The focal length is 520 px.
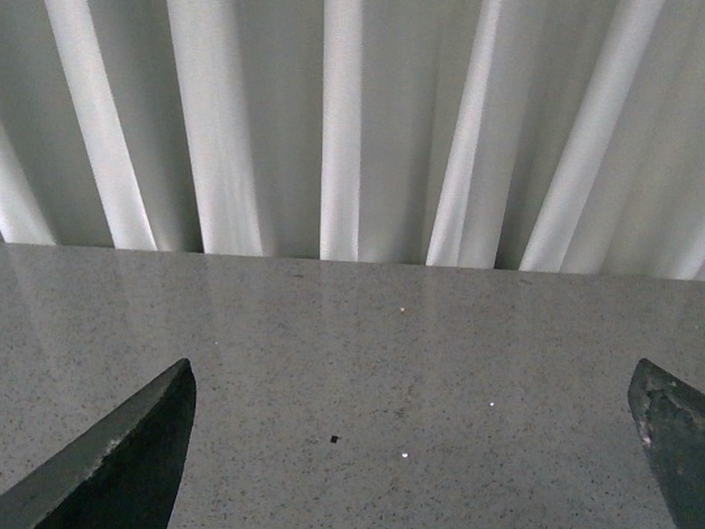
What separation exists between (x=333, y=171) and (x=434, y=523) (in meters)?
0.377

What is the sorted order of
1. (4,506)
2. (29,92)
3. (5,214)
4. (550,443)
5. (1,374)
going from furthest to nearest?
(5,214)
(29,92)
(1,374)
(550,443)
(4,506)

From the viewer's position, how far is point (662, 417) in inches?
3.49

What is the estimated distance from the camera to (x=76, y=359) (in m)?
0.508

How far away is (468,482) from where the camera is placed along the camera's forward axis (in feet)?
1.304

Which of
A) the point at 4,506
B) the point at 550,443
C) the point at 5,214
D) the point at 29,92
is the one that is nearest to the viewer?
the point at 4,506

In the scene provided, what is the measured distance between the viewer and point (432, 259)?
0.666m

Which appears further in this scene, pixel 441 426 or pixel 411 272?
pixel 411 272

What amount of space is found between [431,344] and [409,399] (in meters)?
0.084

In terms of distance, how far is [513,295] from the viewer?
24.29 inches

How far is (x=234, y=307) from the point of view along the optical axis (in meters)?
0.586

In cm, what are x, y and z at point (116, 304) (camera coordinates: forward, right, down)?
(58.6, -26.5, 4.6)

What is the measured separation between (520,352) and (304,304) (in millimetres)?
238

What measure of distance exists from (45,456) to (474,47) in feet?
1.700

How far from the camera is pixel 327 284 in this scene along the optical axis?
0.629m

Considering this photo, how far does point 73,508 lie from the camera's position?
0.209 feet

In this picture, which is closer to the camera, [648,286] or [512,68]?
[512,68]

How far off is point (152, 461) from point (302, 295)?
528 mm

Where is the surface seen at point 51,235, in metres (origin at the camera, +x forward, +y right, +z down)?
(0.696, -0.402, -0.038)

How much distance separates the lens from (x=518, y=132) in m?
0.558

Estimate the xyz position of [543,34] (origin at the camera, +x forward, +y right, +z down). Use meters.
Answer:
(0.510, 0.189, -0.226)

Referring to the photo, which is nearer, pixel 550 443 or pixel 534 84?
pixel 550 443

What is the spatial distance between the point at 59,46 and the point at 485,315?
21.06 inches
